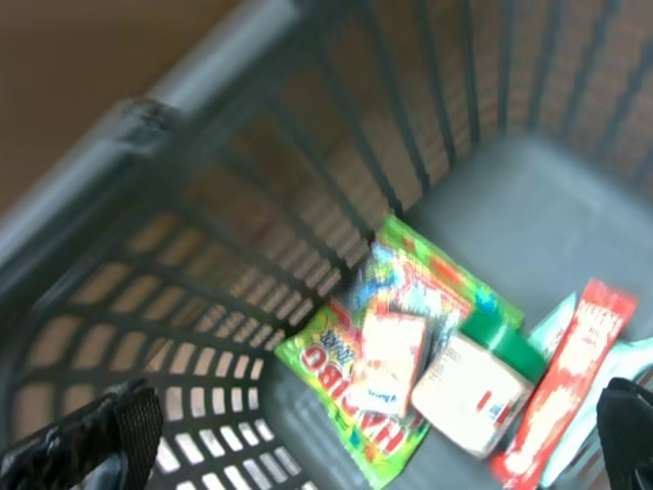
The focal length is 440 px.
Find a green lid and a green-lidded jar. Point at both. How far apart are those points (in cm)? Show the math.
Green lid: at (484, 327), depth ≈ 31.2 cm
Green-lidded jar: at (472, 389), depth ≈ 29.1 cm
Gap across the image ≈ 4.0 cm
Depth gap = 31.2 - 29.1 = 2.1 cm
Total distance = √(gap across the image² + depth gap²) = √(4.0² + 2.1²) = 4.5 cm
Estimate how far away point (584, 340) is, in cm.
31.7
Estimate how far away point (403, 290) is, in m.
0.380
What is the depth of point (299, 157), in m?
0.262
